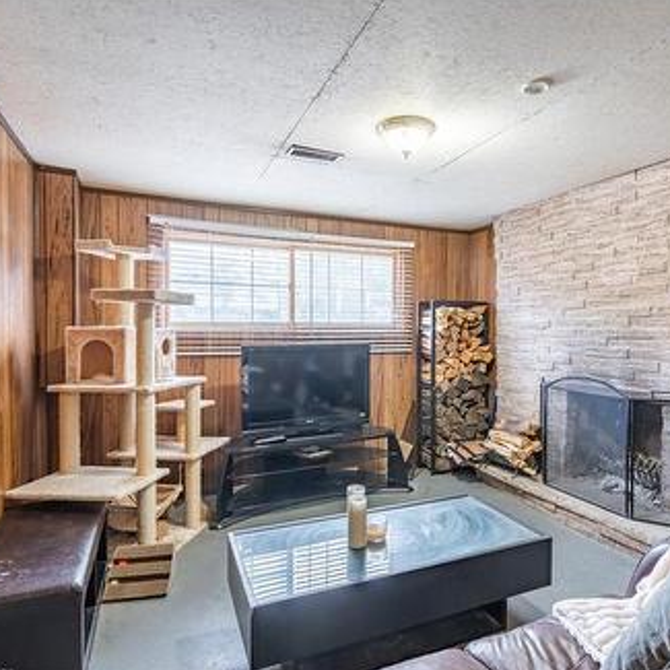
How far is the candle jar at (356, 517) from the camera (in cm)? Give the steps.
Edge pixels: (356, 484), (357, 550)
Real span ~ 25.9 cm
Span in the image = sqrt((357 - 356)**2 + (550 - 484)**2) = 66 px
Focal length ~ 480 px
Depth = focal length * real span / span in the image = 480 * 25.9 / 66 = 188.4 cm
